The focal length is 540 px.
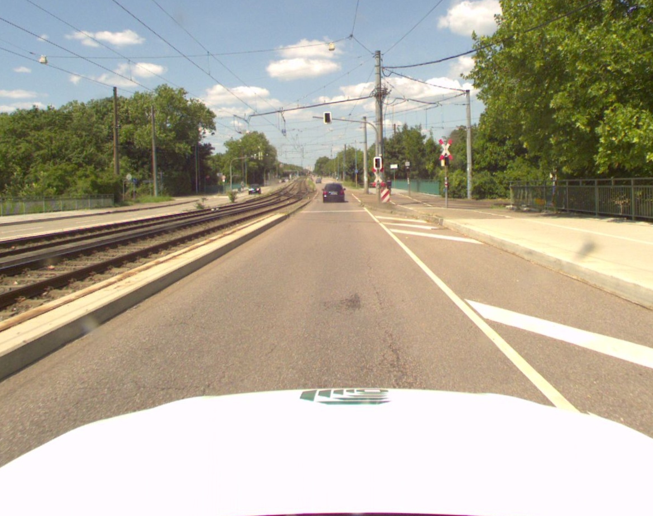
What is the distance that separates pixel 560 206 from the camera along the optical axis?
67.6ft

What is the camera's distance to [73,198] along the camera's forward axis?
4568 centimetres

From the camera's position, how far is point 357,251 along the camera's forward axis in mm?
12564

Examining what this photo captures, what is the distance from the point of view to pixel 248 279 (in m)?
9.19

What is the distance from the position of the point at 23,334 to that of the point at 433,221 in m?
18.5

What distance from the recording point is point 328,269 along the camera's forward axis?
391 inches

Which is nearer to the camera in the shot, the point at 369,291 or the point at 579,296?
the point at 579,296

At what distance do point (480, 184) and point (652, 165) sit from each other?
85.8 ft

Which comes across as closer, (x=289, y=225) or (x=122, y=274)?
(x=122, y=274)

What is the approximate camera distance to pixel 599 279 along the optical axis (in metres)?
7.97

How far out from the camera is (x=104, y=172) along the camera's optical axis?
56.5 m

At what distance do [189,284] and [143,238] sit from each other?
765 cm

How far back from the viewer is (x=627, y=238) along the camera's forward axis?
11.1 meters

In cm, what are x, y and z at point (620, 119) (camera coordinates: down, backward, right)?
(-367, -1403, 791)

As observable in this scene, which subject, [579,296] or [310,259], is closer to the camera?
[579,296]

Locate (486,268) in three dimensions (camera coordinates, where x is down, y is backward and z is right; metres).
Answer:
(0.16, -9.81, 2.89)

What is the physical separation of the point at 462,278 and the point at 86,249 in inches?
325

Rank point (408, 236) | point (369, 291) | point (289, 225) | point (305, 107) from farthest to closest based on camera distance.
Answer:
point (305, 107)
point (289, 225)
point (408, 236)
point (369, 291)

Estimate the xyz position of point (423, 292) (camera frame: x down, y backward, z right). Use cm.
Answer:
(46, -775, 137)

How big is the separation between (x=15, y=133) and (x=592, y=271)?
58.5 meters

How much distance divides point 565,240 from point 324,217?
51.1 feet

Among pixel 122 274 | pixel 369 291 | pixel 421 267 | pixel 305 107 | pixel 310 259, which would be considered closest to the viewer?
pixel 369 291

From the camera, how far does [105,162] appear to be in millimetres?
55220
